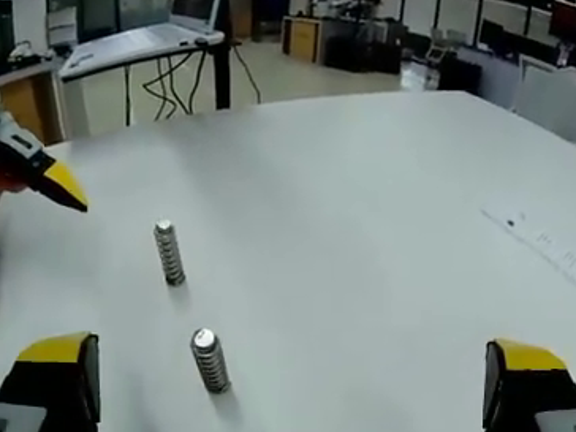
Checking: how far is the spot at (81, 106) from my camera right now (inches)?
Roughly 77.7 in.
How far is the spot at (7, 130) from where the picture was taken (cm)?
About 18.6 cm.
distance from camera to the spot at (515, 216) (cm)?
Roughly 36.2 cm.
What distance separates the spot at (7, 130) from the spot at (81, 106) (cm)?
It's about 229.5 cm.
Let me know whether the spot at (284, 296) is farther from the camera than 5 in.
Yes
